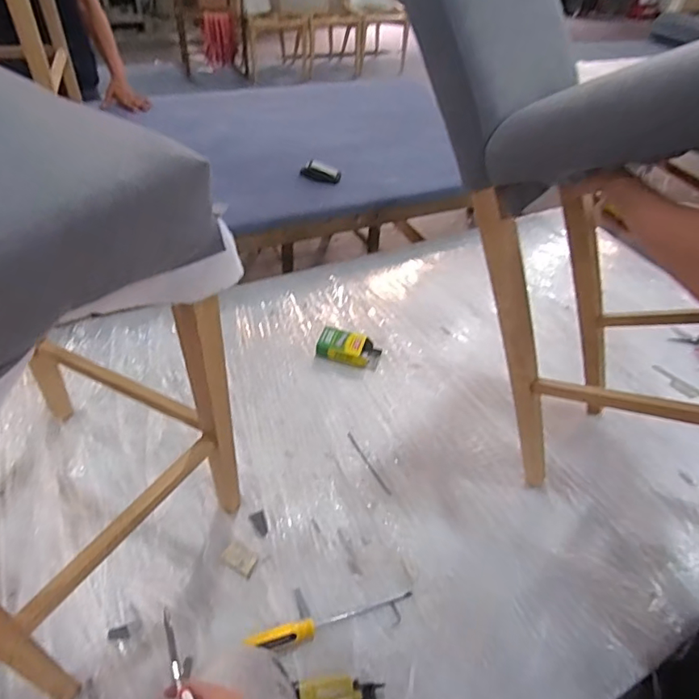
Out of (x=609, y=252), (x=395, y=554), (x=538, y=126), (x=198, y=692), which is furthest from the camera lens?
(x=609, y=252)

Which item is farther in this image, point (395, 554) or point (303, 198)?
point (303, 198)

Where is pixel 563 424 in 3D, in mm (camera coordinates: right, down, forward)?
(487, 170, 1159)

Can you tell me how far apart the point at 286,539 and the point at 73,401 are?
0.553 m

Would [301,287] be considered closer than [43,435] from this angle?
No

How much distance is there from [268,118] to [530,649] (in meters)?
1.890

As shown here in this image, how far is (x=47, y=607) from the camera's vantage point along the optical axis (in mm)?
614

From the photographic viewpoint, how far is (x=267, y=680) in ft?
2.154

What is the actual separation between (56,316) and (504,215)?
0.663m

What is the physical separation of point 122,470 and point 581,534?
2.965 feet

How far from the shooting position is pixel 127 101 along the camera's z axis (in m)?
1.883

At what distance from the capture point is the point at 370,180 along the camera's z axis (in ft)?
5.193

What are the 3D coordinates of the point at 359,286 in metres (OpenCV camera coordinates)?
(0.029, -0.178, 1.449)

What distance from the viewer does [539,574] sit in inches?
36.34

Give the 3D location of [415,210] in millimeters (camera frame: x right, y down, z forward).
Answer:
(216, -456, 1672)

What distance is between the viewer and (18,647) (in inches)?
22.92

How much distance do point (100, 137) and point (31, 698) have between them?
776mm

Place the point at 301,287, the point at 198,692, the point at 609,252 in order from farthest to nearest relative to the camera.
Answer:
the point at 609,252 > the point at 301,287 > the point at 198,692

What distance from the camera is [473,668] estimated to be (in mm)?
817

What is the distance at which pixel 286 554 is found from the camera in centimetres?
90.6

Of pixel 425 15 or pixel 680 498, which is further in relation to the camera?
pixel 680 498

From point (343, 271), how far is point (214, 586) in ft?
3.068

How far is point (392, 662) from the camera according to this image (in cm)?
80.2
